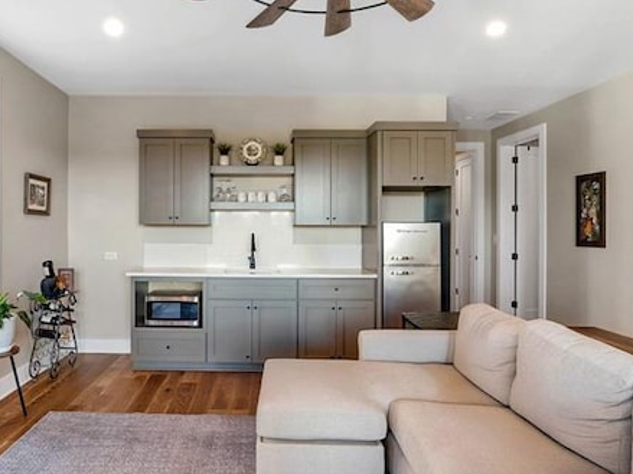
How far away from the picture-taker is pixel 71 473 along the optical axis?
2404 mm

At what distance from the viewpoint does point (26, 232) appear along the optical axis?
3.81m

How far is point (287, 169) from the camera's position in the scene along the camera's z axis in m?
4.63

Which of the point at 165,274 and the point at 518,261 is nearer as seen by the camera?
the point at 165,274

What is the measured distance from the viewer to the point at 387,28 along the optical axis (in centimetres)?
332

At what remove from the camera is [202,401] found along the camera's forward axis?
3.53 metres

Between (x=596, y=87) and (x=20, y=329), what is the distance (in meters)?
5.89

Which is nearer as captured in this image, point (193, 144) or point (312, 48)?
point (312, 48)

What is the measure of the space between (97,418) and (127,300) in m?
1.79

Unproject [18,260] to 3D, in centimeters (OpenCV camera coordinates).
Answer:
(-260, 20, 367)

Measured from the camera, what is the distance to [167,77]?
4147mm

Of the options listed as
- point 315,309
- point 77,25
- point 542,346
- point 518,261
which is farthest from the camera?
point 518,261

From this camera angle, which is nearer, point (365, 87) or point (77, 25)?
point (77, 25)

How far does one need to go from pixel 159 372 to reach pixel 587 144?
4.80 meters

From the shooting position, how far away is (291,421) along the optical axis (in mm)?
2161

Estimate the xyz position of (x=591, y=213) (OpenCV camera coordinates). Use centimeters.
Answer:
(270, -24, 473)

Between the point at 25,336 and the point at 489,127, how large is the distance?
613 cm

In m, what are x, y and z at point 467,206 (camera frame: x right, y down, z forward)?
(2.17, -0.45, 6.76)

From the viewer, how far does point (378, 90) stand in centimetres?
473

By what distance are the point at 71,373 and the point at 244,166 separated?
2.61 meters

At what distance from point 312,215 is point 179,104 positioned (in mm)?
1897

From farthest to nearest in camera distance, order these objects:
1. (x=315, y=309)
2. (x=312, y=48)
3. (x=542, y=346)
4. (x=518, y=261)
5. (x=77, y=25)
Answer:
1. (x=518, y=261)
2. (x=315, y=309)
3. (x=312, y=48)
4. (x=77, y=25)
5. (x=542, y=346)

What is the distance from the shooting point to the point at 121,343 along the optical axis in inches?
186
